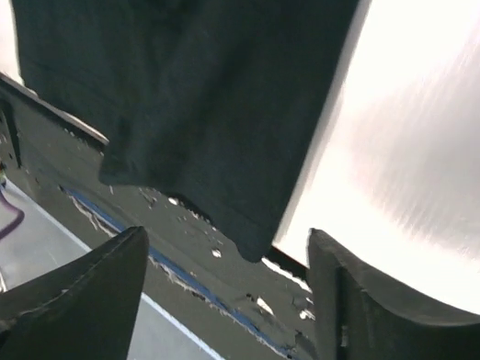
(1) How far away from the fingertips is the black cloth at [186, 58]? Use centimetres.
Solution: 8.6 centimeters.
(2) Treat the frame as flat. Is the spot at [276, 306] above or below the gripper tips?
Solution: Below.
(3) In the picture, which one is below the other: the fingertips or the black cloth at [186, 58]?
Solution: The fingertips.
